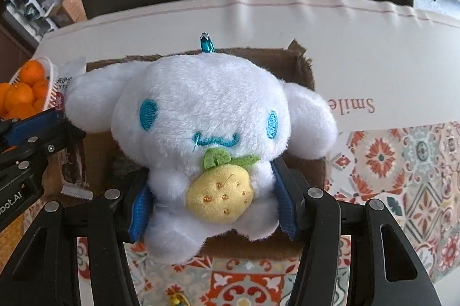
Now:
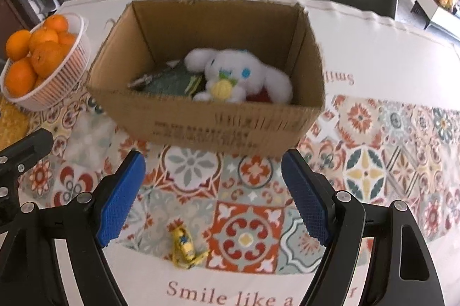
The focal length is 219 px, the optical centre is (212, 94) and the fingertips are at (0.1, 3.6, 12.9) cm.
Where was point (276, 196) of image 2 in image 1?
[275, 264]
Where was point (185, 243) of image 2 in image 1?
out of view
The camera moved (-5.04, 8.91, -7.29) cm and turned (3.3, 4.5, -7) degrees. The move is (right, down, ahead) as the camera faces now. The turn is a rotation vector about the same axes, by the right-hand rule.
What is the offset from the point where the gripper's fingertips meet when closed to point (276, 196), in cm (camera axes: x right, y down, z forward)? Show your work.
Same point in image 1: (275, 264)
Lens distortion: too large to triangulate
Depth by eye ≈ 26.5 cm
Right of the camera ≈ 8.7 cm
Down from the camera ≈ 13.9 cm
From the fingertips = (right, down, depth) − fingertips = (8.7, 13.9, 26.5) − (0.1, 3.6, 12.9) = (8.6, 10.3, 13.6) cm
Between the fingers? no
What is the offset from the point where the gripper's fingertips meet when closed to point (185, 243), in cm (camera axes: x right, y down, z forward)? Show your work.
Same point in image 1: out of view, so can't triangulate
Depth by eye ≈ 22.3 cm
Right of the camera ≈ -3.4 cm
Down from the camera ≈ 18.3 cm
From the fingertips = (right, down, depth) − fingertips = (-3.4, 18.3, 22.3) − (0.1, 3.6, 12.9) = (-3.5, 14.7, 9.4) cm
Between the fingers? no
